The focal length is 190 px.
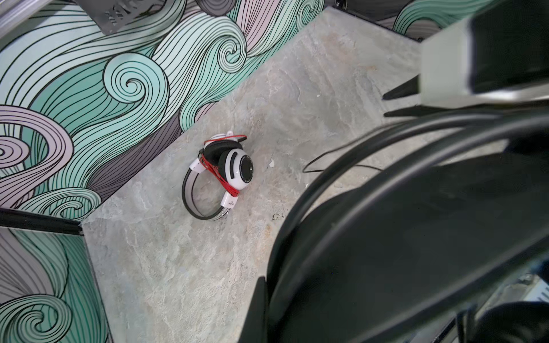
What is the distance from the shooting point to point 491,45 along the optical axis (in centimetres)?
7.4

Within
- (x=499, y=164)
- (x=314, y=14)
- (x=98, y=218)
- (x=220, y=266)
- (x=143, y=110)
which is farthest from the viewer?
(x=314, y=14)

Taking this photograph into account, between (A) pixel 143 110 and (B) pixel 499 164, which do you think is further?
(A) pixel 143 110

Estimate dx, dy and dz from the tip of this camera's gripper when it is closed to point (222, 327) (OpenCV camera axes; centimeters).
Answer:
(-10.3, 25.8, 32.5)

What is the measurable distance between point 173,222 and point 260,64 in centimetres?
57.9

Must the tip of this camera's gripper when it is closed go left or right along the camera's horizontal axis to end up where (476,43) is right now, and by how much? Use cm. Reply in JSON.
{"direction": "right", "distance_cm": 8.5}

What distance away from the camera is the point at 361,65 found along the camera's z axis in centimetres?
59.1

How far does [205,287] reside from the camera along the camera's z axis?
0.458 meters

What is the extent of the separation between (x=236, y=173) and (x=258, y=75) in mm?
395

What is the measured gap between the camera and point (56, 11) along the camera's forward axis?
0.359 meters

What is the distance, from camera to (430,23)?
585 millimetres

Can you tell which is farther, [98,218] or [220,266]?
[98,218]

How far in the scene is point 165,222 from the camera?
1.791 ft

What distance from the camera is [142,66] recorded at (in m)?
0.494

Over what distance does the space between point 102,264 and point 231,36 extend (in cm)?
72.7

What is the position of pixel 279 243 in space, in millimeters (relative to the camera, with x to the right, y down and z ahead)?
(4, 26, 80)

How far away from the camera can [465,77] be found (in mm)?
82

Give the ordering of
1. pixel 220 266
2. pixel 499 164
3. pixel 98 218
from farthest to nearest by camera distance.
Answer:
pixel 98 218
pixel 220 266
pixel 499 164

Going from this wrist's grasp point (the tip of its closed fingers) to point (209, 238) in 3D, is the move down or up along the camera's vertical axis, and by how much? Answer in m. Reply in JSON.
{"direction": "down", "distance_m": 0.100}

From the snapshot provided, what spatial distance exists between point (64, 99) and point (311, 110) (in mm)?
607

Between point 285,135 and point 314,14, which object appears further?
point 314,14

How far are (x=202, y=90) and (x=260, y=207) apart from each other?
16.43 inches

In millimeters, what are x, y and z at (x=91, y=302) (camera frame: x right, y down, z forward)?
(-495, 327, 531)

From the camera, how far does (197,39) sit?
1.760ft

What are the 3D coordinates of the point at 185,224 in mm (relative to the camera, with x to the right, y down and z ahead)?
(-234, 124, 529)

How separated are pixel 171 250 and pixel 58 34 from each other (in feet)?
1.608

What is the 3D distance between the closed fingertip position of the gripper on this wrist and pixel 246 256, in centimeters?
39.4
